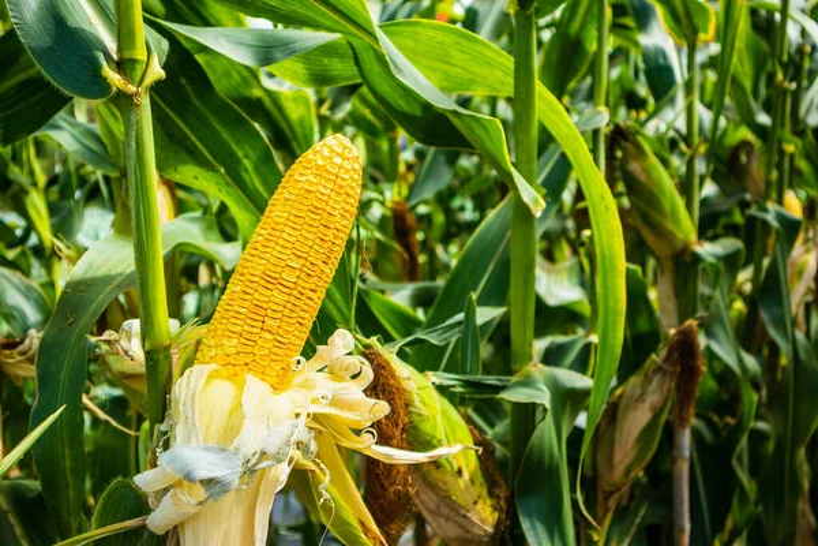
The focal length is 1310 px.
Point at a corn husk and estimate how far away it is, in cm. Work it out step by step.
Position in the image: (653, 198)
Opposite edges: (620, 126), (678, 255)
Apparent span = sqrt((678 - 620)^2 + (255 - 126)^2) = 141 px
Physical span ≈ 14.6 cm
Depth = focal length * physical span / apparent span = 1310 * 14.6 / 141 = 135.6 cm
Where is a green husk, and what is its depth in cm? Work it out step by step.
Position in the image: (633, 427)
Opposite edges: (597, 520), (672, 337)
Apparent span = sqrt((672 - 597)^2 + (520 - 337)^2) = 198 px
Physical span ≈ 19.6 cm
Depth = focal length * physical span / apparent span = 1310 * 19.6 / 198 = 129.7 cm
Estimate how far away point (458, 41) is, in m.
1.134
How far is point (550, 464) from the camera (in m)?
1.180
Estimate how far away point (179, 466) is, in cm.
88.5
